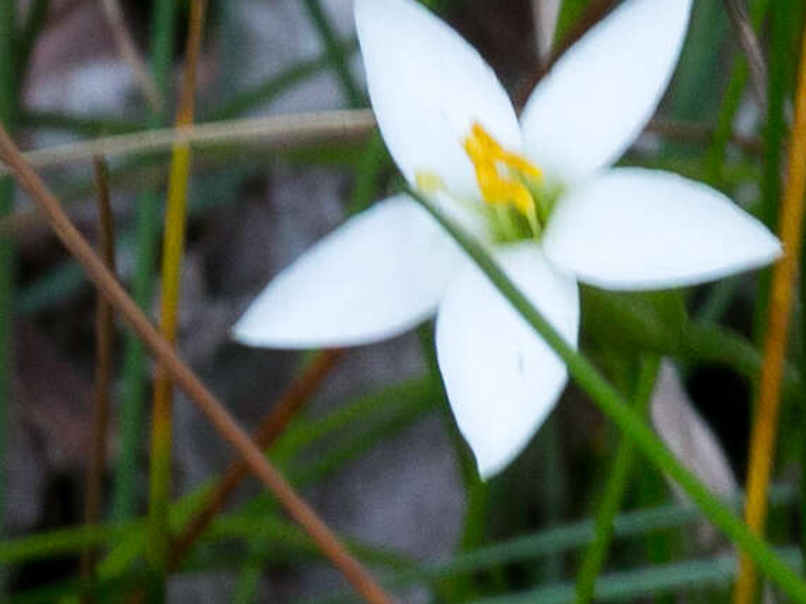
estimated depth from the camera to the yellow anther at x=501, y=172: 5 in
